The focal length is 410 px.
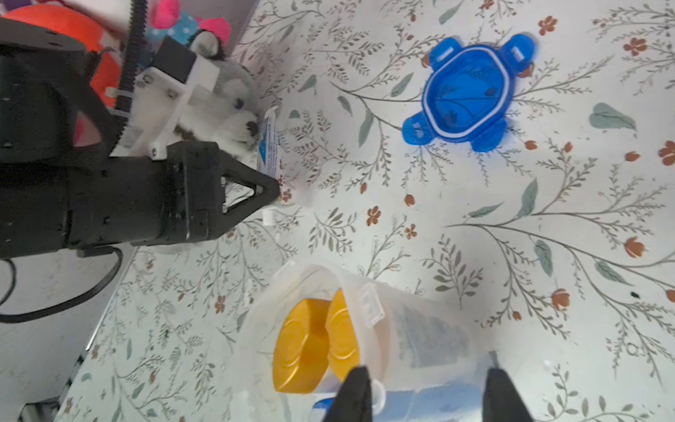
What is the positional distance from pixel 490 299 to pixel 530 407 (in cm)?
6.4

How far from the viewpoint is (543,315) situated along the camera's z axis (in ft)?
0.82

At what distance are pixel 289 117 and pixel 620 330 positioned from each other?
0.41 m

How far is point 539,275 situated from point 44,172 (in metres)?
0.30

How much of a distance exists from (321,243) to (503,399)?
0.33m

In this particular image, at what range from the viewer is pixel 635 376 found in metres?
0.21

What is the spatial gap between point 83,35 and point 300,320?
19.33 inches

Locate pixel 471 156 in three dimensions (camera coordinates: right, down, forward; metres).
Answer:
(0.110, -0.041, 0.319)

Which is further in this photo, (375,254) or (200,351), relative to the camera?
(200,351)

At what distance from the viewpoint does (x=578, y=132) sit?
0.857 feet

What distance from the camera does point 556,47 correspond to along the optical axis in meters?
0.29

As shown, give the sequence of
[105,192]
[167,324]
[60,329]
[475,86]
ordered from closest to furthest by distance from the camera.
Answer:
[105,192] → [475,86] → [167,324] → [60,329]

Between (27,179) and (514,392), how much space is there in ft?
0.89

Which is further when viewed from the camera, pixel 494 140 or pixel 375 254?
pixel 375 254

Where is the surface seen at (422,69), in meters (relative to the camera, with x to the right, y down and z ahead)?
(0.083, -0.130, 0.385)

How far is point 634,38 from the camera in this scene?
24.8 cm

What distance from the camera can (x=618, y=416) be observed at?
0.21 m

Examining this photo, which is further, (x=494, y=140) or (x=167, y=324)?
(x=167, y=324)

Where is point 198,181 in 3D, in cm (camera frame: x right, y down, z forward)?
(-8.5, -2.0, 29.1)

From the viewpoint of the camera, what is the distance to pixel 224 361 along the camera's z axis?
45.8 centimetres

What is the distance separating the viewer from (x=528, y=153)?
0.28 metres

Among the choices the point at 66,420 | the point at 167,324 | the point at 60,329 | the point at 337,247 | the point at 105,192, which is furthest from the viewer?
the point at 60,329

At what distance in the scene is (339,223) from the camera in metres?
0.40
